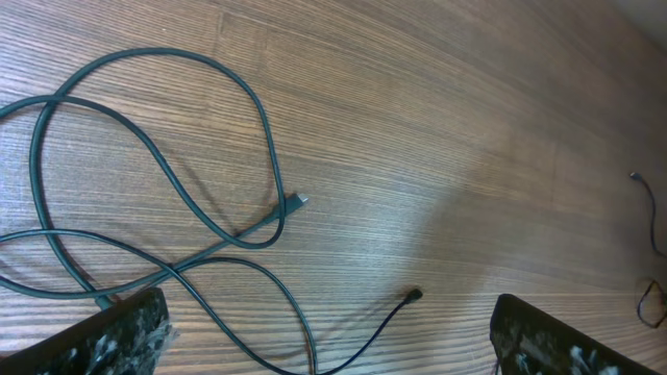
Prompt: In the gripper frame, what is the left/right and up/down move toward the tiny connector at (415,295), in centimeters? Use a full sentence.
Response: It's 8.4 cm to the right and 17.9 cm down in the gripper's frame.

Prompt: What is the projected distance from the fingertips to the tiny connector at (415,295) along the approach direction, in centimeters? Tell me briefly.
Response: Still 19.2 cm.

